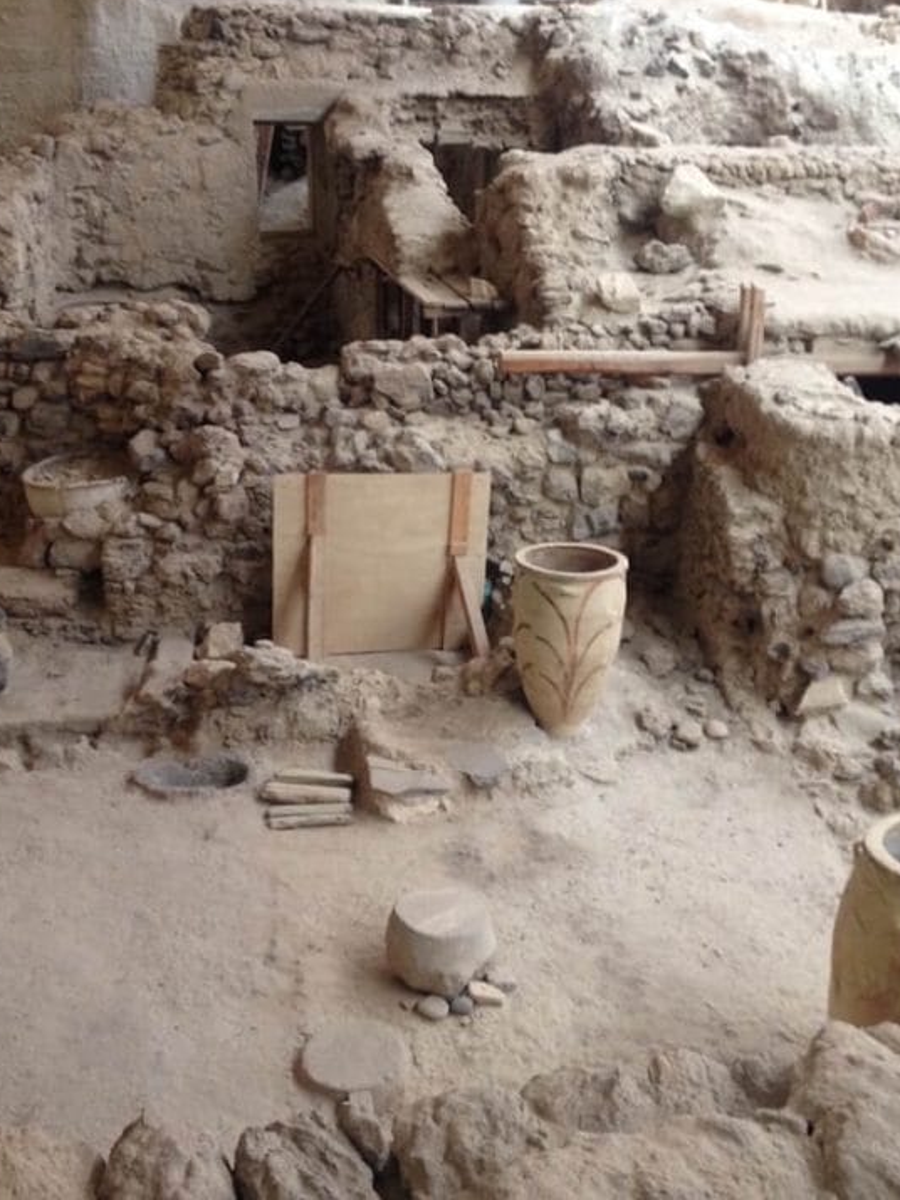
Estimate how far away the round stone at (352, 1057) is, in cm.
505.1
